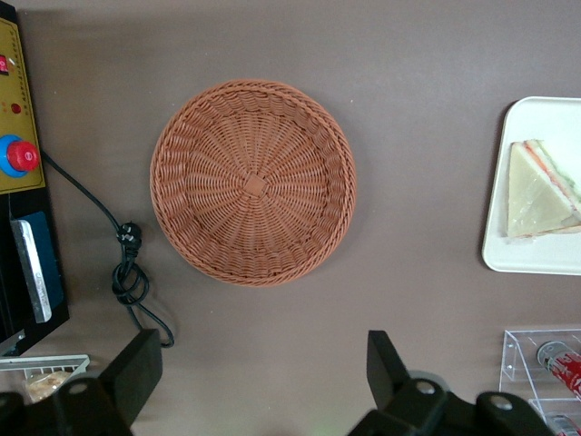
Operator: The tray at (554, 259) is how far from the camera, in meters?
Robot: 0.559 meters
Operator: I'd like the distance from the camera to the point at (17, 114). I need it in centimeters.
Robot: 49.3 centimeters
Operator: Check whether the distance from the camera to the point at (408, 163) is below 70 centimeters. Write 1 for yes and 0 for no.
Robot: 1
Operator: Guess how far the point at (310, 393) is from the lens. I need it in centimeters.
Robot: 63.1 centimeters
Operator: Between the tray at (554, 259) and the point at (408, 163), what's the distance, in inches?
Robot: 11.2 inches
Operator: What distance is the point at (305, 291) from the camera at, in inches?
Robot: 23.1 inches
